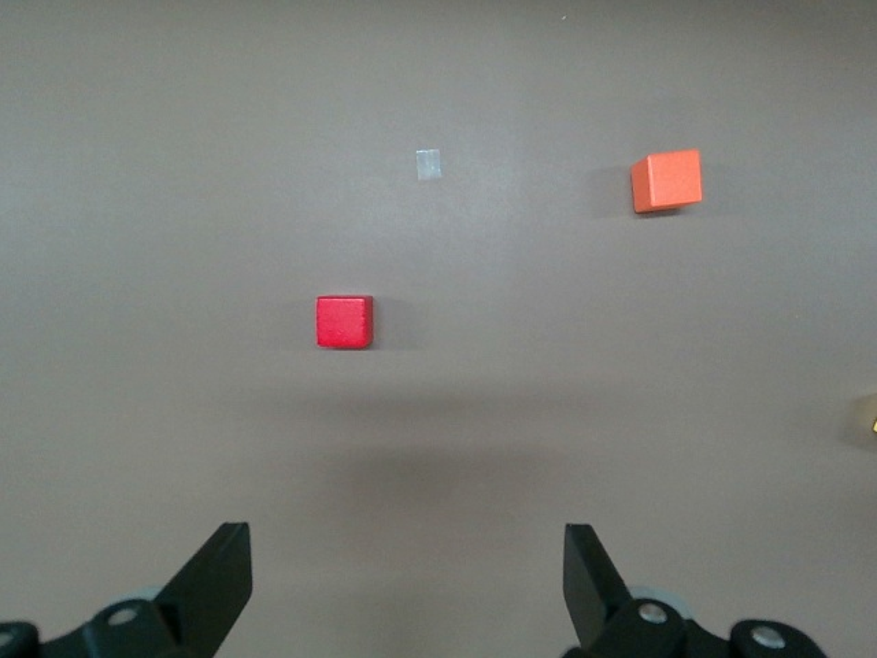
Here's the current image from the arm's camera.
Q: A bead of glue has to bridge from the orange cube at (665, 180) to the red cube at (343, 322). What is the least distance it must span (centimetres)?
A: 27.8
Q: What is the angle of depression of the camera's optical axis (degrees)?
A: 84
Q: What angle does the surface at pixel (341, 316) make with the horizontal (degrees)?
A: 2
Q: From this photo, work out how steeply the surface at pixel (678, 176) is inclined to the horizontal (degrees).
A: 6
